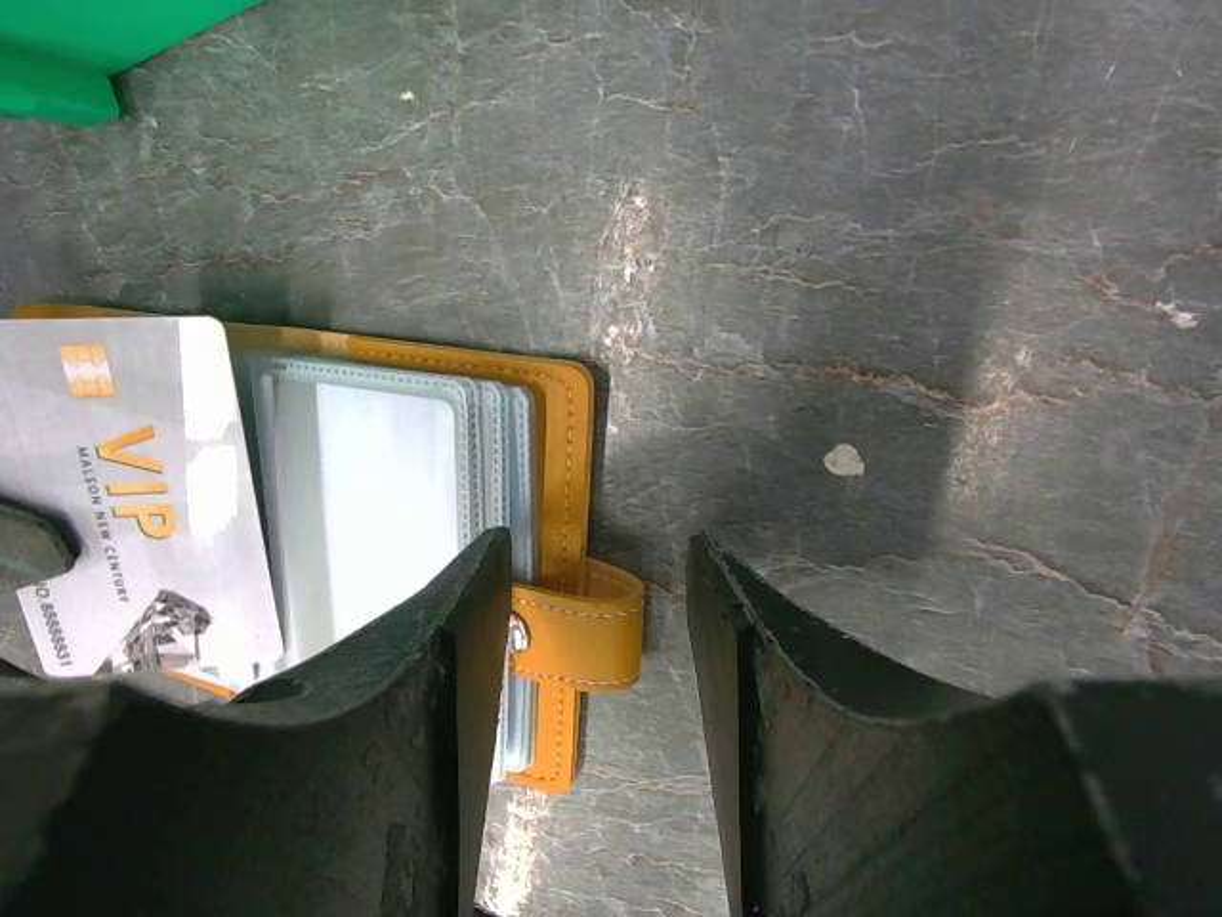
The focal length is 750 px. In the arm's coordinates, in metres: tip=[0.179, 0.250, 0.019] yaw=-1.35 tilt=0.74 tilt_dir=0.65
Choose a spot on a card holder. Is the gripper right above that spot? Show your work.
Card holder: pixel (583, 606)
Going straight down, the gripper lands at: (615, 533)
Error right in the image ≈ -0.003 m
Error up in the image ≈ -0.013 m
Image right, in the arm's axes = (cos(yaw), sin(yaw)) = (cos(-1.35), sin(-1.35)) = (0.219, -0.976)
Image up, in the arm's axes = (-sin(yaw), cos(yaw)) = (0.976, 0.219)
Move = error right × image right + error up × image up = -0.003 × (0.219, -0.976) + (-0.013) × (0.976, 0.219) = (-0.013, 0.000) m
New position = tip + move = (0.179, 0.250) + (-0.013, 0.000) = (0.166, 0.250) m
Distance to move = √((-0.013)² + 0.000²) = 0.013 m
Lined up (within 0.02 m)? 0.013 < 0.02, so yes
